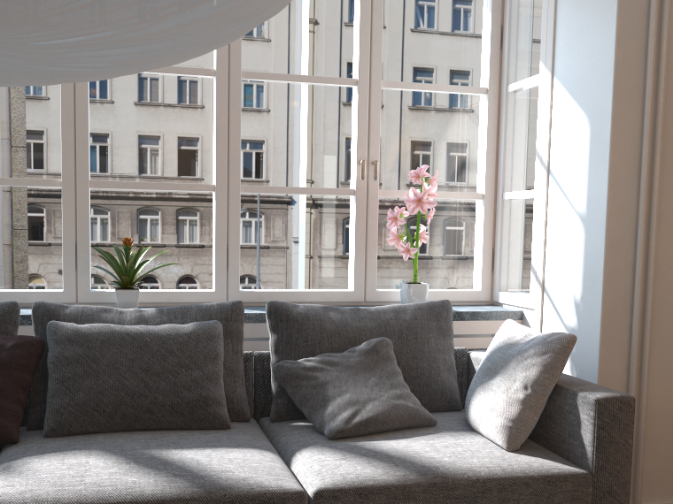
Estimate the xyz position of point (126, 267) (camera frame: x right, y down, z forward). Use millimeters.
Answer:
(-929, 69, 3437)

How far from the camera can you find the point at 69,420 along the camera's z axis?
2.68m

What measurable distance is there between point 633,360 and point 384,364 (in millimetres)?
1022

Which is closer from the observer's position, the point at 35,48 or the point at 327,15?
the point at 35,48

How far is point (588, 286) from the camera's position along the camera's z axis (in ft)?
10.8

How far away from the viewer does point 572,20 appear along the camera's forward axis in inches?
136

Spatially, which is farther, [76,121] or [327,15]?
[327,15]

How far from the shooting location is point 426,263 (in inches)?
2090

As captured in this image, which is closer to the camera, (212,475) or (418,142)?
(212,475)

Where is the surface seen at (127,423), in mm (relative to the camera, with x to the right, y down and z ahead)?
(-748, 614, 2744)

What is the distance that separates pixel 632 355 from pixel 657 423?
33cm

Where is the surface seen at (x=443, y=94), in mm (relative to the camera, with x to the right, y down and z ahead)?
(7075, -10462, 53145)

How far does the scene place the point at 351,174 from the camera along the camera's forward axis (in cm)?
3489

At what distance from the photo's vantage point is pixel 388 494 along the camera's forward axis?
2.35m

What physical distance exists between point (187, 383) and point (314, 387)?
1.56 feet

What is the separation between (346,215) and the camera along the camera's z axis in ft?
177

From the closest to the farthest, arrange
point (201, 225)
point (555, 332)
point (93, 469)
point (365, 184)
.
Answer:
point (93, 469), point (555, 332), point (365, 184), point (201, 225)

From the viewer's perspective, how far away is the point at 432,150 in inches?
2097

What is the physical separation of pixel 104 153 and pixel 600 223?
187 feet

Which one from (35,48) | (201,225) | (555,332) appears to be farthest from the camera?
(201,225)

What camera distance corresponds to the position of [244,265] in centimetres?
5679

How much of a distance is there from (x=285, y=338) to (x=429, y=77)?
51.9 m

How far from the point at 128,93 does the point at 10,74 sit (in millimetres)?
58347
